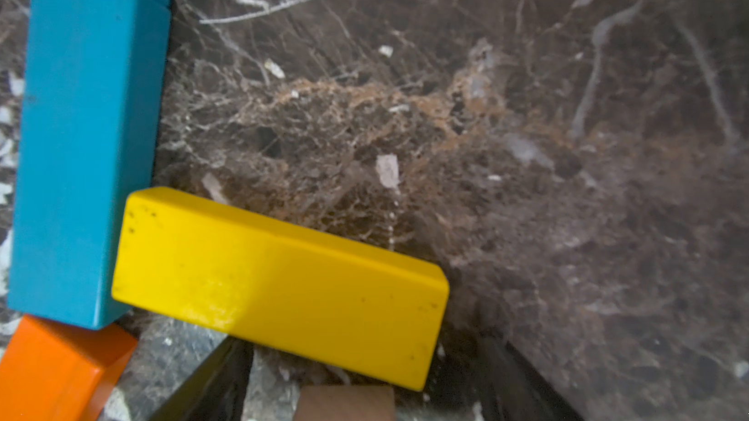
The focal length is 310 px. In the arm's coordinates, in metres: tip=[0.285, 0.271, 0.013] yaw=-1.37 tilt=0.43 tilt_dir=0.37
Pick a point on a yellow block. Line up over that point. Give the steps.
Yellow block: at (332, 299)
Spot straight below the gripper: (362, 347)
Offset right in the picture: about -0.006 m
Offset up in the picture: about 0.020 m
Picture right, in the arm's axes = (cos(yaw), sin(yaw)) = (cos(-1.37), sin(-1.37)) = (0.199, -0.980)
Picture up, in the arm's axes = (-sin(yaw), cos(yaw)) = (0.980, 0.199)
Move = offset right * picture right + offset up * picture up = -0.006 * (0.199, -0.980) + 0.020 * (0.980, 0.199) = (0.018, 0.010) m
Target = tip + move = (0.285, 0.271) + (0.018, 0.010) = (0.303, 0.281) m
Distance to move = sqrt(0.018^2 + 0.010^2) = 0.021 m
Lined up before moving (within 0.02 m)? 0.021 >= 0.02, so no
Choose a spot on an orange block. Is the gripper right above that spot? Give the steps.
Orange block: at (60, 366)
Spot straight below the gripper: (362, 347)
Offset right in the picture: about -0.087 m
Offset up in the picture: about -0.004 m
Picture right, in the arm's axes = (cos(yaw), sin(yaw)) = (cos(-1.37), sin(-1.37)) = (0.199, -0.980)
Picture up, in the arm's axes = (-sin(yaw), cos(yaw)) = (0.980, 0.199)
Move = offset right * picture right + offset up * picture up = -0.087 * (0.199, -0.980) + (-0.004) * (0.980, 0.199) = (-0.021, 0.084) m
Target = tip + move = (0.285, 0.271) + (-0.021, 0.084) = (0.264, 0.355) m
Distance to move = sqrt((-0.021)^2 + 0.084^2) = 0.087 m
Lined up (within 0.02 m)? 0.087 >= 0.02, so no
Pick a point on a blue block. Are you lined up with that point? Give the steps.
Blue block: at (97, 27)
Spot straight below the gripper: (362, 347)
Offset right in the picture: about -0.068 m
Offset up in the picture: about 0.085 m
Picture right, in the arm's axes = (cos(yaw), sin(yaw)) = (cos(-1.37), sin(-1.37)) = (0.199, -0.980)
Picture up, in the arm's axes = (-sin(yaw), cos(yaw)) = (0.980, 0.199)
Move = offset right * picture right + offset up * picture up = -0.068 * (0.199, -0.980) + 0.085 * (0.980, 0.199) = (0.070, 0.084) m
Target = tip + move = (0.285, 0.271) + (0.070, 0.084) = (0.355, 0.355) m
Distance to move = sqrt(0.070^2 + 0.084^2) = 0.109 m
Lined up (within 0.02 m)? 0.109 >= 0.02, so no
